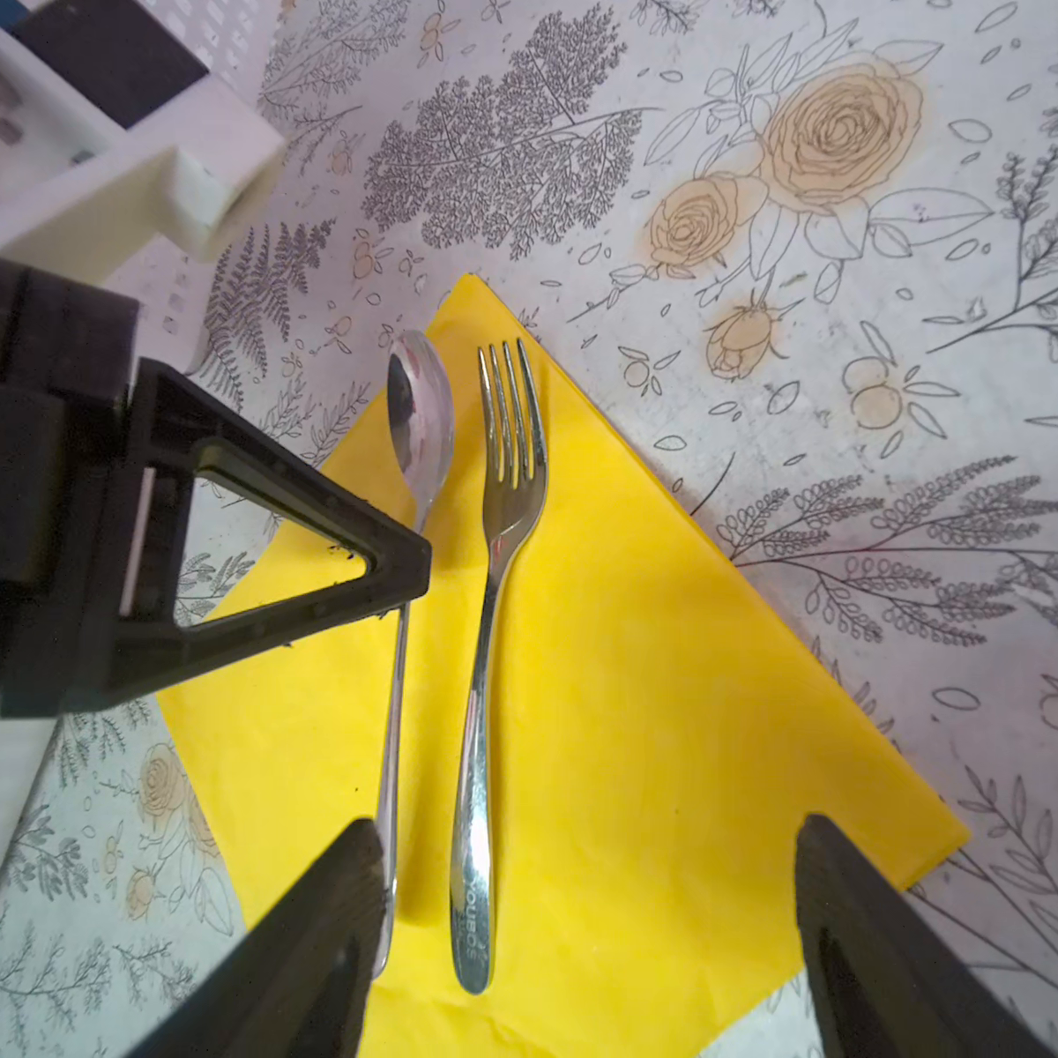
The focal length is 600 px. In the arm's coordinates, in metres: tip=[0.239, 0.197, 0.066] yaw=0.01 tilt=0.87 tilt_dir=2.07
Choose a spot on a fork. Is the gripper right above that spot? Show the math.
Fork: pixel (509, 512)
Spot straight below the gripper: (692, 803)
Error right in the picture: about -0.052 m
Error up in the picture: about 0.073 m
Picture right, in the arm's axes = (cos(yaw), sin(yaw)) = (cos(0.01), sin(0.01)) = (1.000, 0.010)
Picture up, in the arm's axes = (-sin(yaw), cos(yaw)) = (-0.010, 1.000)
Move = error right * picture right + error up * picture up = -0.052 * (1.000, 0.010) + 0.073 * (-0.010, 1.000) = (-0.053, 0.072) m
Target = tip + move = (0.239, 0.197) + (-0.053, 0.072) = (0.186, 0.269) m
Length of the move = sqrt((-0.053)^2 + 0.072^2) = 0.089 m
Lined up (within 0.02 m)? 0.089 >= 0.02, so no
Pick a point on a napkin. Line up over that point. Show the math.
Napkin: pixel (667, 686)
Spot straight below the gripper: (692, 803)
Error right in the picture: about -0.005 m
Error up in the picture: about 0.025 m
Picture right, in the arm's axes = (cos(yaw), sin(yaw)) = (cos(0.01), sin(0.01)) = (1.000, 0.010)
Picture up, in the arm's axes = (-sin(yaw), cos(yaw)) = (-0.010, 1.000)
Move = error right * picture right + error up * picture up = -0.005 * (1.000, 0.010) + 0.025 * (-0.010, 1.000) = (-0.005, 0.025) m
Target = tip + move = (0.239, 0.197) + (-0.005, 0.025) = (0.234, 0.222) m
Length of the move = sqrt((-0.005)^2 + 0.025^2) = 0.025 m
Lined up before the move (within 0.02 m)? 0.025 >= 0.02, so no
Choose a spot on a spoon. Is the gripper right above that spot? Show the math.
Spoon: pixel (420, 413)
Spot straight below the gripper: (692, 803)
Error right in the picture: about -0.066 m
Error up in the picture: about 0.096 m
Picture right, in the arm's axes = (cos(yaw), sin(yaw)) = (cos(0.01), sin(0.01)) = (1.000, 0.010)
Picture up, in the arm's axes = (-sin(yaw), cos(yaw)) = (-0.010, 1.000)
Move = error right * picture right + error up * picture up = -0.066 * (1.000, 0.010) + 0.096 * (-0.010, 1.000) = (-0.067, 0.095) m
Target = tip + move = (0.239, 0.197) + (-0.067, 0.095) = (0.172, 0.292) m
Length of the move = sqrt((-0.067)^2 + 0.095^2) = 0.116 m
Lined up (within 0.02 m)? 0.116 >= 0.02, so no
